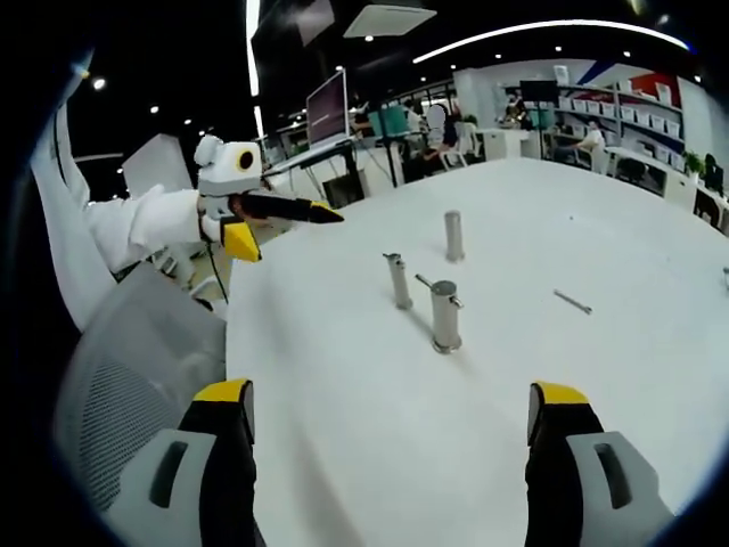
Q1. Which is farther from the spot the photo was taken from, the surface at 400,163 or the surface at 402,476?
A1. surface at 400,163

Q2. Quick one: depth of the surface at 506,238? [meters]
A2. 0.328

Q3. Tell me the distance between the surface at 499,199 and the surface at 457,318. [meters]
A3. 0.400

